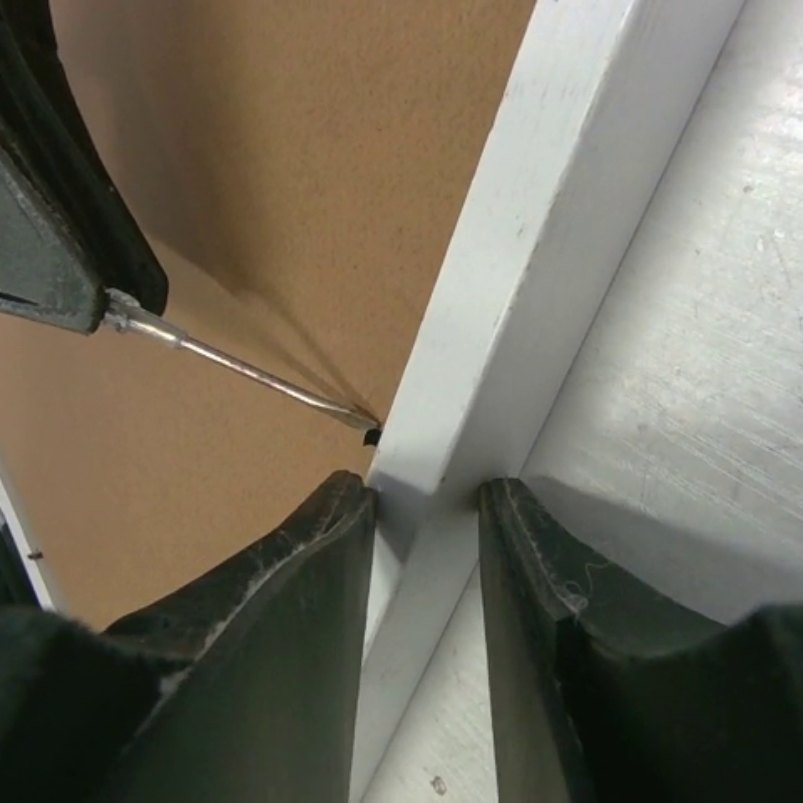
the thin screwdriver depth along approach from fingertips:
4.2 centimetres.
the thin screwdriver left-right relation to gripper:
Left.
